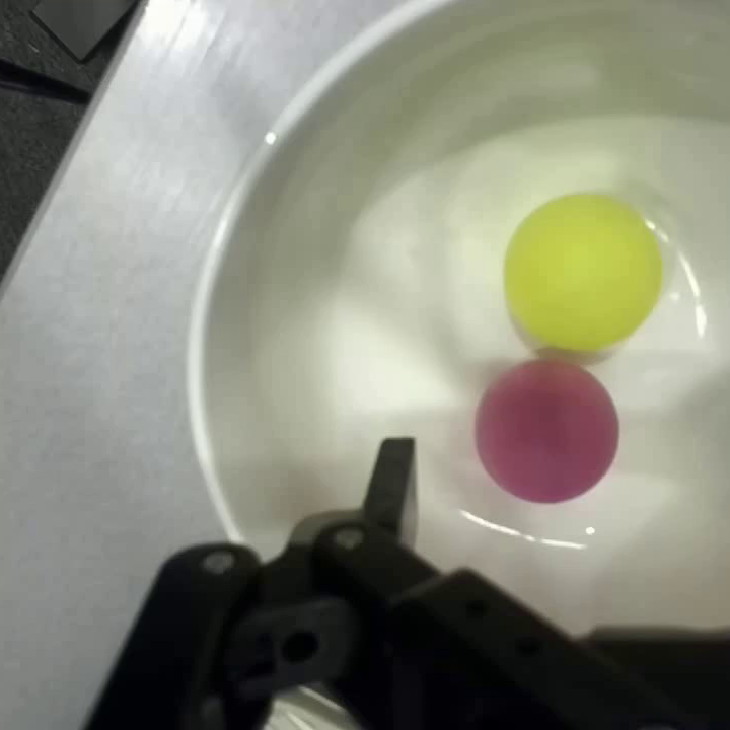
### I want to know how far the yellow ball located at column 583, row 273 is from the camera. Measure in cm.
around 17.3 centimeters

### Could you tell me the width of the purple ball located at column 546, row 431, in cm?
around 3.9 centimeters

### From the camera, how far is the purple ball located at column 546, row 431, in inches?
around 7.8 inches

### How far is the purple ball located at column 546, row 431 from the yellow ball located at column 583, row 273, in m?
around 0.047 meters

